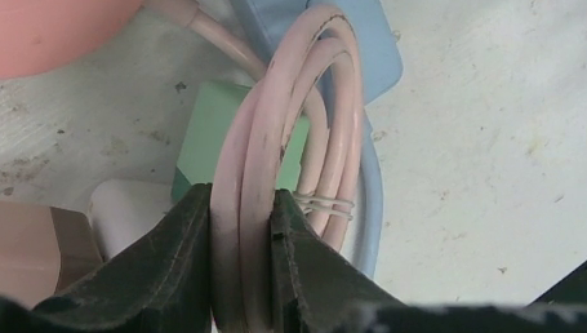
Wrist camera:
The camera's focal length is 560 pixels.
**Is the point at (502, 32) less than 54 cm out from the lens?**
yep

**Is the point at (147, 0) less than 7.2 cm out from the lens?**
nope

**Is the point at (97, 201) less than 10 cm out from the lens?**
nope

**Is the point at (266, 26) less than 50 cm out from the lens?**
yep

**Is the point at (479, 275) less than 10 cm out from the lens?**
nope

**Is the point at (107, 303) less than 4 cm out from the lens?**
nope

